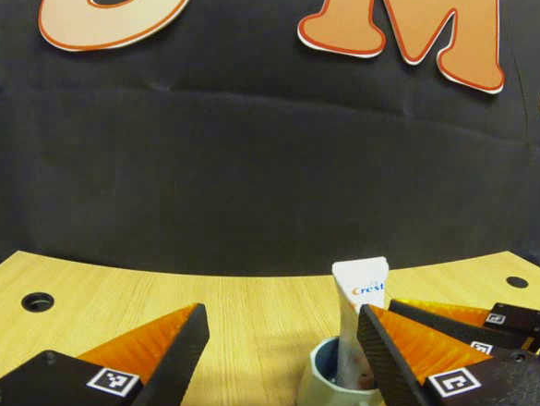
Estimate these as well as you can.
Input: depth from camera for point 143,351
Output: Roughly 9.6cm from the viewpoint.
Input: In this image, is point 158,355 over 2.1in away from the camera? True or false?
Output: true
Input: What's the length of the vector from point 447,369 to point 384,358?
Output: It's about 3.1cm.
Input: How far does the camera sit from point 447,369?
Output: It's roughly 7.6cm from the lens.
